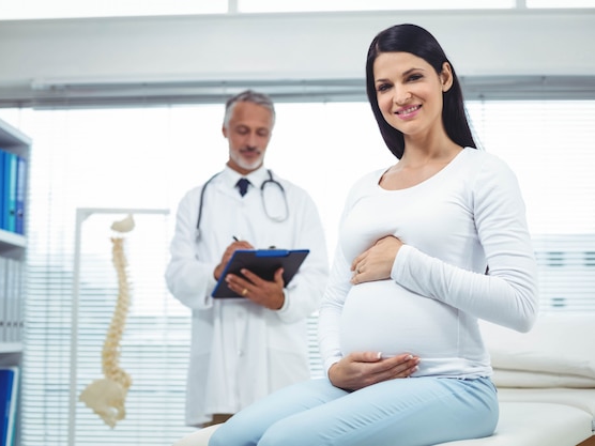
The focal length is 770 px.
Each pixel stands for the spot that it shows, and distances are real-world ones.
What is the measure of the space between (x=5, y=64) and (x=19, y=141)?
2.36 feet

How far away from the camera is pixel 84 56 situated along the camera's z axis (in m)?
3.80

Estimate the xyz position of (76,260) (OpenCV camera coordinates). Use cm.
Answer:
(-90, 15, 313)

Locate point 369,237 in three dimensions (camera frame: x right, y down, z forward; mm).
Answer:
(136, 28, 1437)

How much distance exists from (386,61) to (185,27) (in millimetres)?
2444

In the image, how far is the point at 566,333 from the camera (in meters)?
2.30

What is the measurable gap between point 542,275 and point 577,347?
1.55m

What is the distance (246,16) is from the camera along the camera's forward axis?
3.68 meters

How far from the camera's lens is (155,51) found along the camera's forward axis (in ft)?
12.4

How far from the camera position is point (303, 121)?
12.7ft

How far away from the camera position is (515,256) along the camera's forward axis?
1.29 meters

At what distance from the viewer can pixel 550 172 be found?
376 centimetres

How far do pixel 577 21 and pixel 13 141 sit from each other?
104 inches

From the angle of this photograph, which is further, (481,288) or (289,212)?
(289,212)

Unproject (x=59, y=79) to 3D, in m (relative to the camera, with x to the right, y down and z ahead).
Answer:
(-1.18, -0.71, 3.80)

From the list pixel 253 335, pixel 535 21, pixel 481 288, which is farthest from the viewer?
pixel 535 21

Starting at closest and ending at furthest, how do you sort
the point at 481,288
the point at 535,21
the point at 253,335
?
the point at 481,288 < the point at 253,335 < the point at 535,21

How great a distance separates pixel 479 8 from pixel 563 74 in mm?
509

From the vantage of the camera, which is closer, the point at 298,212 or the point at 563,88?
the point at 298,212

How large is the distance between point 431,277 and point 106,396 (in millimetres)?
2033

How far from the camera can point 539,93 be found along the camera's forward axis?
379cm

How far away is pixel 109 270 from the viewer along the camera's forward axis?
12.9ft
